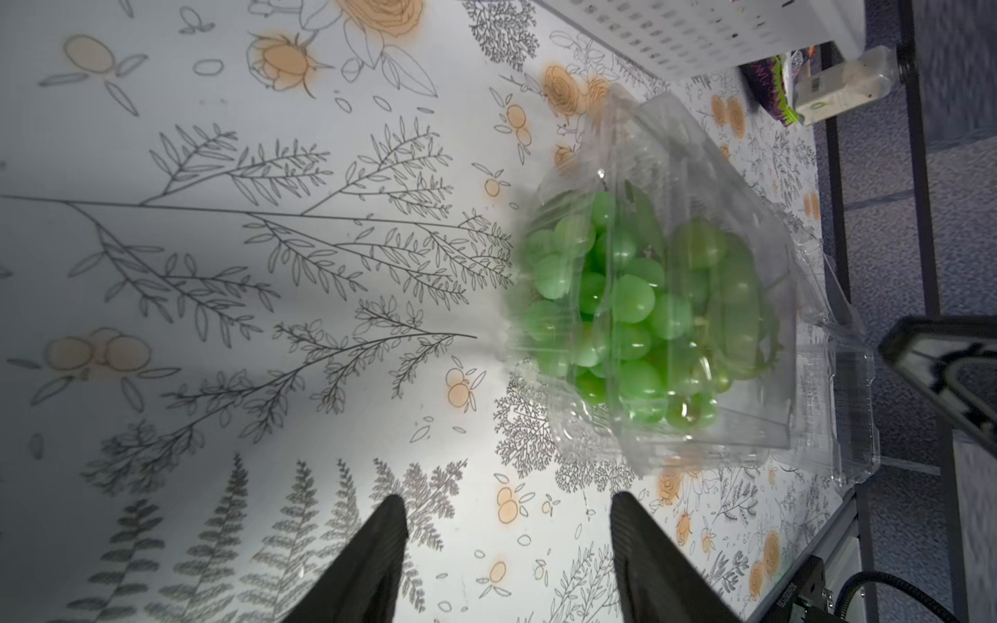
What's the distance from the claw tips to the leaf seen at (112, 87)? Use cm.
15.4 centimeters
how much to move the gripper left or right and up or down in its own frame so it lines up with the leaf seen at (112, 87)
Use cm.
10.9 centimeters to the left, 9.6 centimeters up
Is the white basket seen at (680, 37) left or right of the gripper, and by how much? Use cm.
10.4 centimeters to the right
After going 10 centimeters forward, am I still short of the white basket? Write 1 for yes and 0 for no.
1
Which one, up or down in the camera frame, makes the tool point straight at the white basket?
up
